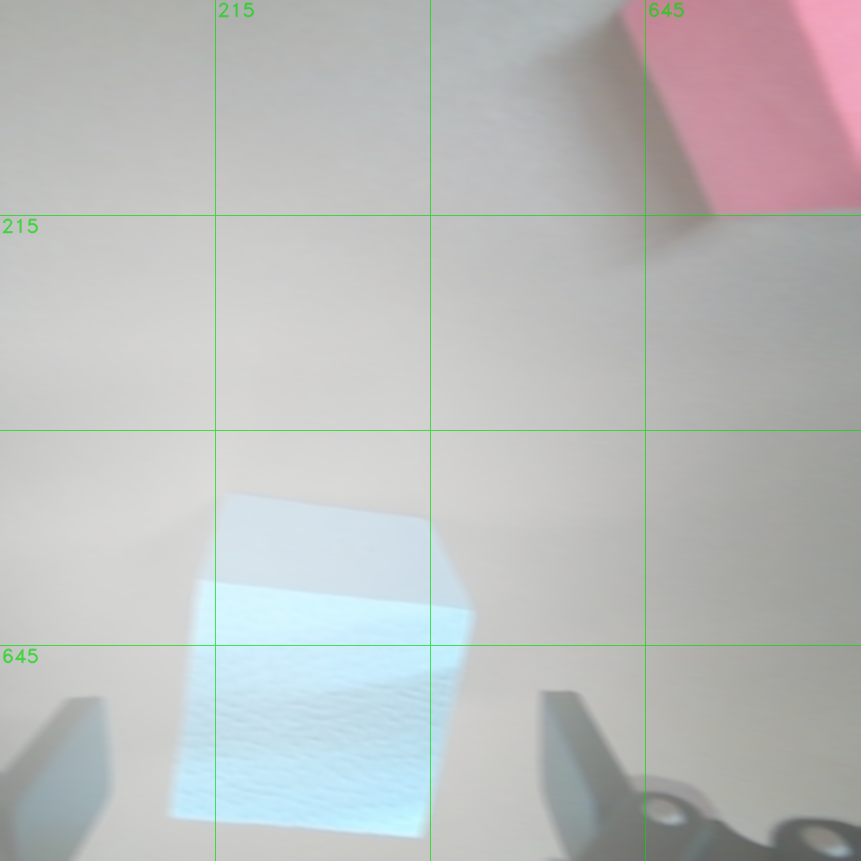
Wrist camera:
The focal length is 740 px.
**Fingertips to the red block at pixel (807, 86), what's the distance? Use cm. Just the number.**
16.4

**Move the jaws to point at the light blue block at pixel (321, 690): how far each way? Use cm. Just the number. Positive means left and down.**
0.0, -0.5

